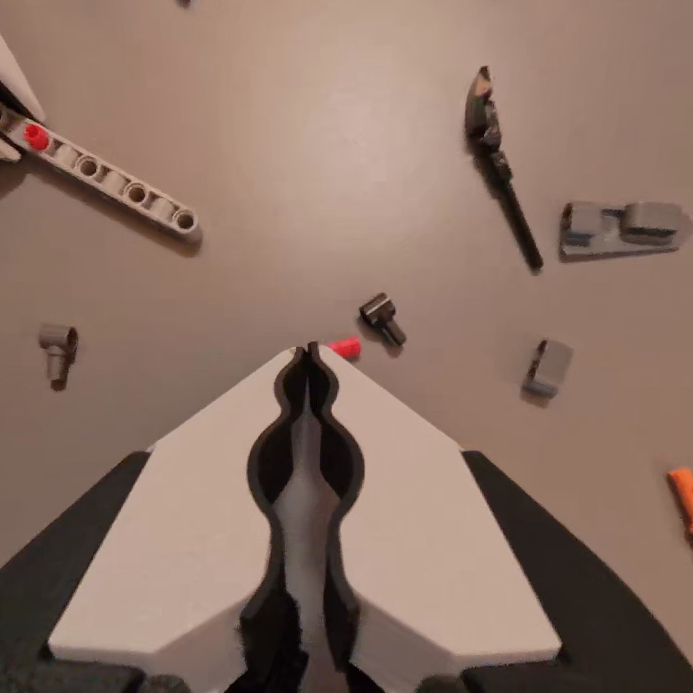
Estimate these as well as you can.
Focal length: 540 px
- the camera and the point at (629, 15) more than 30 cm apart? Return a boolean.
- False
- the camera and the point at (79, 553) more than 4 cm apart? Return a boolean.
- True
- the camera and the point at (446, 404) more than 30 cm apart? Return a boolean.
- False
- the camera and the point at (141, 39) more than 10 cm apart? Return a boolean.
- True
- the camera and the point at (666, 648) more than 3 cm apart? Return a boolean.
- True
